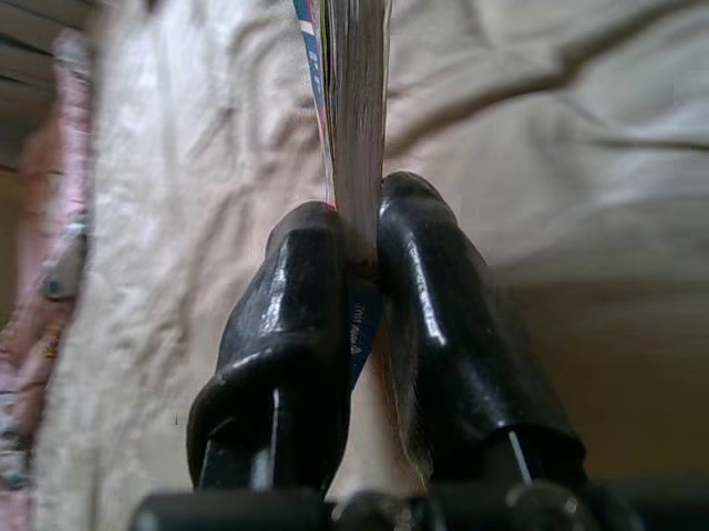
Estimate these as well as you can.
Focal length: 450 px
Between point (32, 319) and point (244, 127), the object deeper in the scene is point (32, 319).
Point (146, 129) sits 84.5 cm from the camera.
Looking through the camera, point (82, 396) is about 79.9 cm away.
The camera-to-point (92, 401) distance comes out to 75.5 cm.
